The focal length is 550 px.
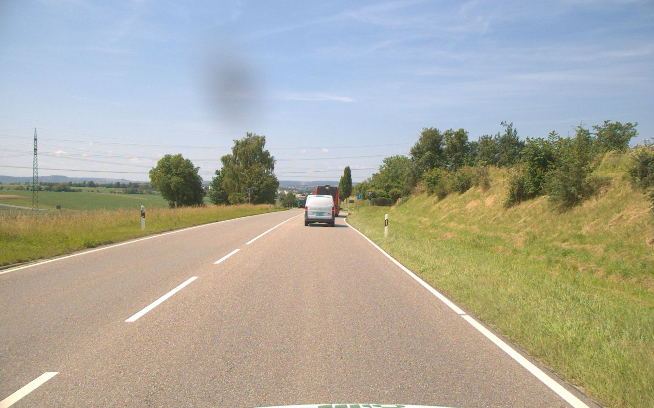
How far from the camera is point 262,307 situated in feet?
25.4

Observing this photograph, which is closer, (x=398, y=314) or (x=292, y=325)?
(x=292, y=325)

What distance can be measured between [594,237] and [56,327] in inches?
526

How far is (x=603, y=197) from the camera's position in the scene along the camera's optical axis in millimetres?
18058

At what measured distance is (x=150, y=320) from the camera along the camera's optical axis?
6.82 m

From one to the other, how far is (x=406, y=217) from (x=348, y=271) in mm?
29994

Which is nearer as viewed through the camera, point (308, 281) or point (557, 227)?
point (308, 281)

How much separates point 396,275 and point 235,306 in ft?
14.6

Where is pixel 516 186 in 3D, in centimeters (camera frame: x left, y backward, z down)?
(-813, -2433, -58)

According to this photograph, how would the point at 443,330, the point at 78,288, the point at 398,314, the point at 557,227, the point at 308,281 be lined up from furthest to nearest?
1. the point at 557,227
2. the point at 308,281
3. the point at 78,288
4. the point at 398,314
5. the point at 443,330

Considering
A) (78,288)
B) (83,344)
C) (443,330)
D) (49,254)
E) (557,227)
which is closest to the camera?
(83,344)

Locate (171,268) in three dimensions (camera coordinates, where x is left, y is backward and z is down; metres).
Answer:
(3.47, -11.88, 1.39)

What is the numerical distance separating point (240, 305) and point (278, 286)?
171 centimetres

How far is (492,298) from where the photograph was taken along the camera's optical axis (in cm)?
791

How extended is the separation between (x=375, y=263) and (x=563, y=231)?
23.3ft

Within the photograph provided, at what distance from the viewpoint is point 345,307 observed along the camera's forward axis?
790 cm

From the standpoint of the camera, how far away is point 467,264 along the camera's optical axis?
11558 mm

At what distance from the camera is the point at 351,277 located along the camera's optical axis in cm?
1101

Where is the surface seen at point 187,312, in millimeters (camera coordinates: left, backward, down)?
(1946, -7386, 1438)

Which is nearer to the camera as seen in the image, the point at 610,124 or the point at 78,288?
the point at 78,288

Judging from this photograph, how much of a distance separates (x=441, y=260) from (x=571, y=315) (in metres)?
5.98

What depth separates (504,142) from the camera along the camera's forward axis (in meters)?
78.1

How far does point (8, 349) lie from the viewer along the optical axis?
219 inches
